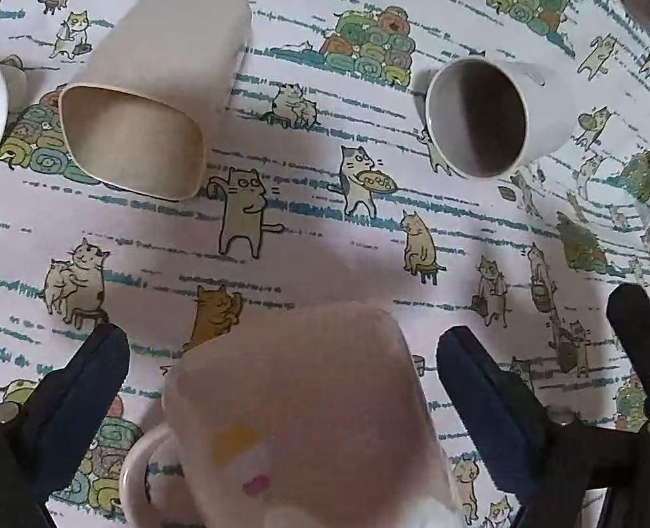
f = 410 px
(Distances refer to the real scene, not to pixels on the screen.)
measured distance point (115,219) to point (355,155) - 146 millimeters
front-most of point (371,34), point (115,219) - point (115,219)
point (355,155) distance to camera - 243 millimeters
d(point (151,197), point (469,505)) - 234 millimeters
